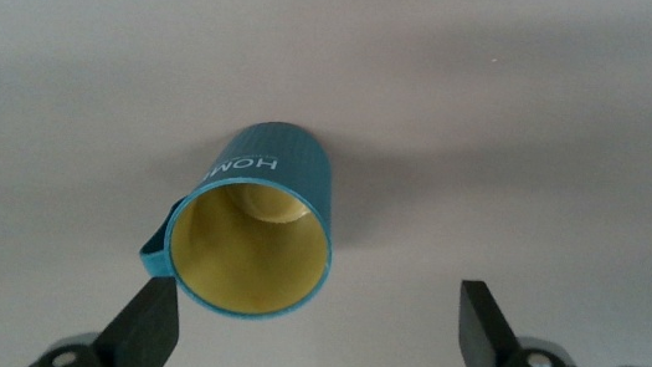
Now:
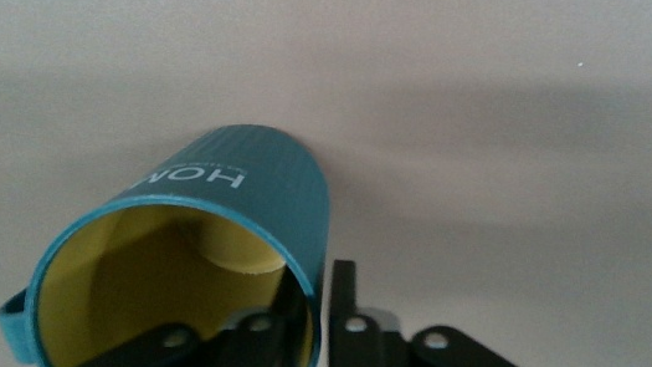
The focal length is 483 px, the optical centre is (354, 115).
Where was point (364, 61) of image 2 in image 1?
[347, 70]
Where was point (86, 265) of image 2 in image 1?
[187, 222]
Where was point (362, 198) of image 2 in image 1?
[354, 164]
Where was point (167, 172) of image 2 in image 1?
[230, 163]
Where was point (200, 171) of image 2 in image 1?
[250, 161]
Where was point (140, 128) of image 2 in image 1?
[195, 130]
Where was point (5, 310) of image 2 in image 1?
[142, 251]
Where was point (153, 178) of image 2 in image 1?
[224, 168]
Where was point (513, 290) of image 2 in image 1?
[466, 218]
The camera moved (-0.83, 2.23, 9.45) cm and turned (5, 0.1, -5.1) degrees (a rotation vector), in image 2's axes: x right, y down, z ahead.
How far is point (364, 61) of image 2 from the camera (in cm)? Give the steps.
Same point in image 1: (347, 70)
Lens distortion: small
With the camera's turn undone = (347, 70) rotated by (-5, -0.1, 5.1) degrees = (348, 112)
Parallax in y = 112 - 61 = 51 px
Pixels from centre = 112 - 115 = -3 px
Depth = (focal length * move down - pixels from centre * move ahead) / parallax = (483 * 2.23 - (-3) * 9.45) / 51 = (1077.09 - (-28.35)) / 51 = 1105.44 / 51 = 21.7 cm
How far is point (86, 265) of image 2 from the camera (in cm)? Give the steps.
Same point in image 1: (187, 222)
Lens distortion: small
With the camera's turn undone = (187, 222) rotated by (-5, -0.1, 5.1) degrees = (171, 251)
Parallax in x = 171 - 86 = 85 px
Pixels from centre = 171 - 354 = -183 px
Depth = (focal length * move right - pixels from centre * move ahead) / parallax = (483 * (-0.83) - (-183) * 9.45) / 85 = (-400.89 - (-1729.35)) / 85 = 1328.46 / 85 = 15.6 cm
